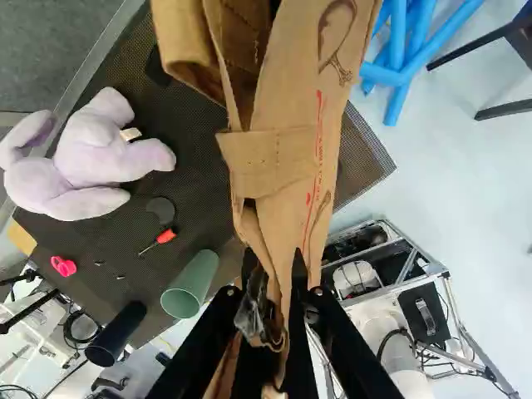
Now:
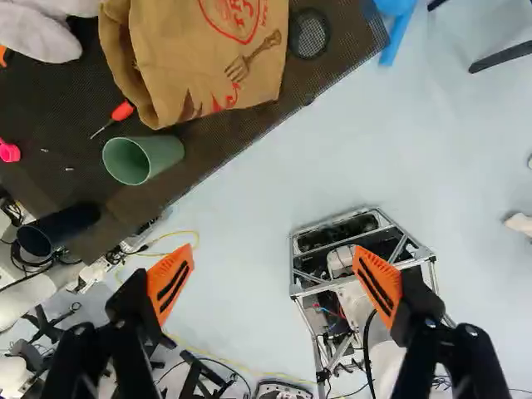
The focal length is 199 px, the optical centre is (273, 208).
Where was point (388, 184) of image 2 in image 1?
[406, 229]
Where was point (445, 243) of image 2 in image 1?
[472, 279]
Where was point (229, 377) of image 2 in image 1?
out of view
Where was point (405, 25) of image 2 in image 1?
[405, 90]
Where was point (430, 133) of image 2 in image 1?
[442, 179]
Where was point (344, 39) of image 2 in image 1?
[355, 169]
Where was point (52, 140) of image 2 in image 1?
[105, 257]
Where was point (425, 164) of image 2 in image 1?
[441, 207]
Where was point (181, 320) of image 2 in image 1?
hidden
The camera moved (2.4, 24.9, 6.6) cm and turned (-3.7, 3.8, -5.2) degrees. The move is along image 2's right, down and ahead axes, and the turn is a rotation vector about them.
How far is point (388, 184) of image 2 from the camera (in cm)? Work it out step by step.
Match in image 1: (406, 229)
Lens distortion: small
Without the rotation = (406, 229) rotated by (3.7, -3.8, 5.2) degrees = (385, 226)
Shift in y = 226 - 184 = 42 px
Pixels from centre = 226 - 208 = 18 px
Depth = (focal length * move down - pixels from centre * move ahead) / shift = (199 * 24.9 - 18 * 6.6) / 42 = (4955.1 - 118.8) / 42 = 4836.3 / 42 = 115.2 cm
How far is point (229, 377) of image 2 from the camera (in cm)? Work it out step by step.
Match in image 1: out of view, so can't triangulate
Depth by eye: about 196.5 cm
